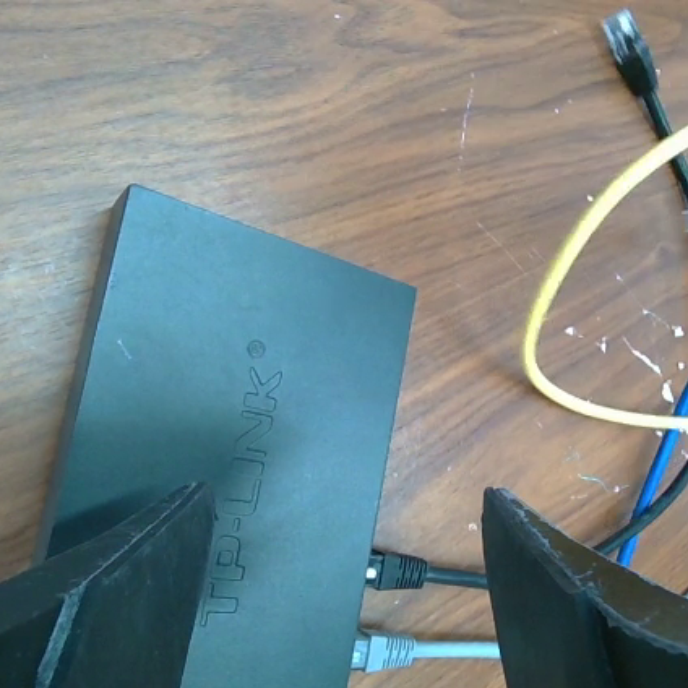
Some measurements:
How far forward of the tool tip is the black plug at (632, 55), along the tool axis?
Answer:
About 10.0 inches.
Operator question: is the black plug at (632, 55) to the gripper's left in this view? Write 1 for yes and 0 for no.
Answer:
0
